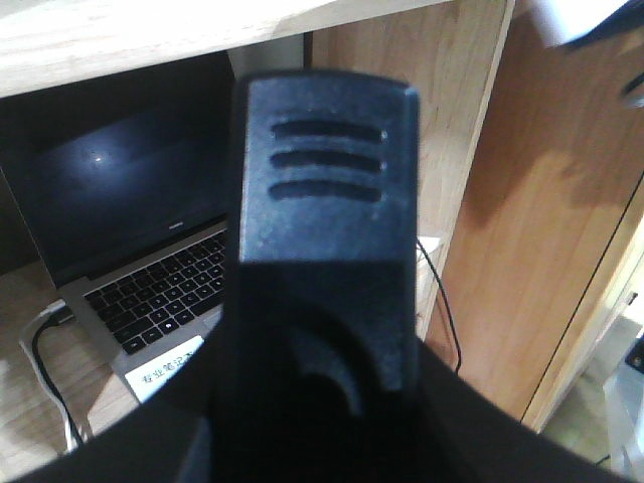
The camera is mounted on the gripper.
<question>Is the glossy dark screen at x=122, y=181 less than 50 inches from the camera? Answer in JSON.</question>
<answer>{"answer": true}</answer>
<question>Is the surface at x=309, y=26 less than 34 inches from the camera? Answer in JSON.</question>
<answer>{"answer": true}</answer>
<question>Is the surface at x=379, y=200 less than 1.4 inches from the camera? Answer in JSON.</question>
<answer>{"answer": false}</answer>
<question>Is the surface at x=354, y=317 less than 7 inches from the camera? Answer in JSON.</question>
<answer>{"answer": true}</answer>
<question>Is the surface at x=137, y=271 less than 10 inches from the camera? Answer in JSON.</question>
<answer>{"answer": false}</answer>
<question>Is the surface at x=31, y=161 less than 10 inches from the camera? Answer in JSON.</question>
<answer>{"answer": false}</answer>
